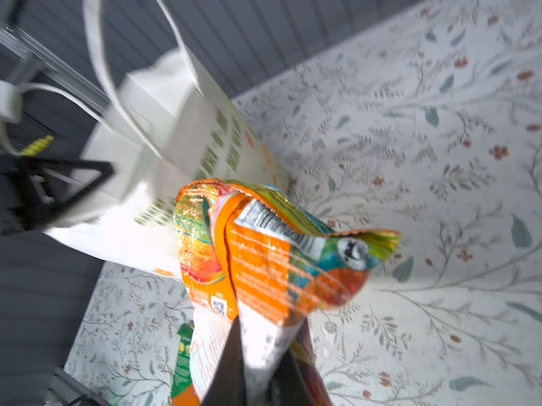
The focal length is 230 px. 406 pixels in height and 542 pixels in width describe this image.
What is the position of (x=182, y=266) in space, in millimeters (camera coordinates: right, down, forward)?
(-51, 33, 127)

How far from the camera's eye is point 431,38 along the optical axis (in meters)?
0.39

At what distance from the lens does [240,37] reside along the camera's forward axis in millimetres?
547

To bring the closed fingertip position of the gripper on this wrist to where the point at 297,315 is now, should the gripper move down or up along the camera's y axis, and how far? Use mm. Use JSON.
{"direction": "up", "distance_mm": 17}

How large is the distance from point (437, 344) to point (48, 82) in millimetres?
1028

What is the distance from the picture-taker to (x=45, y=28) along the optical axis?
0.56m

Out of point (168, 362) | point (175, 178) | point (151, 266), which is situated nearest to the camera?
point (175, 178)

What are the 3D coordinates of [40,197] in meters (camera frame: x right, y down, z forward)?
(-0.225, -0.006, 0.209)

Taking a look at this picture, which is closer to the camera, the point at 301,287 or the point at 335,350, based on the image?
the point at 301,287

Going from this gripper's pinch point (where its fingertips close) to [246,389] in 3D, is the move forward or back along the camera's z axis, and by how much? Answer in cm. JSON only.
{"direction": "back", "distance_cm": 2.9}

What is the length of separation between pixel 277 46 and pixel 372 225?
0.48 m

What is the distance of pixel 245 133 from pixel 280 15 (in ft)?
1.26

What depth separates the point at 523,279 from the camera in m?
0.23

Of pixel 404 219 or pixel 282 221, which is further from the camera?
pixel 404 219

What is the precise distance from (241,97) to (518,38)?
1.732ft

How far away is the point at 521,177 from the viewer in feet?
0.86

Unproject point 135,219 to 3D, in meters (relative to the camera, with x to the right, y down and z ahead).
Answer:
(-0.113, 0.012, 0.183)

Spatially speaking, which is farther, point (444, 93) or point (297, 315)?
point (444, 93)

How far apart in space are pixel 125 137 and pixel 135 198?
6.13 inches

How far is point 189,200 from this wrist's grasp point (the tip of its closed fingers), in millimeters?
67

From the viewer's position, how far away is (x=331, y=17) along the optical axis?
0.50 meters

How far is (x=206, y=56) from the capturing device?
1.960 feet

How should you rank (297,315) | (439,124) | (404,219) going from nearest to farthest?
(297,315) < (404,219) < (439,124)

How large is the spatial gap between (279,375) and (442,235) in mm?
290

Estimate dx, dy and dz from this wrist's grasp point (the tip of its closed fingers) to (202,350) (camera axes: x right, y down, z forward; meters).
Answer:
(-0.029, 0.022, 0.021)

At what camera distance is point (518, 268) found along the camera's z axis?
238 millimetres

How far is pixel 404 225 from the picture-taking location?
302 mm
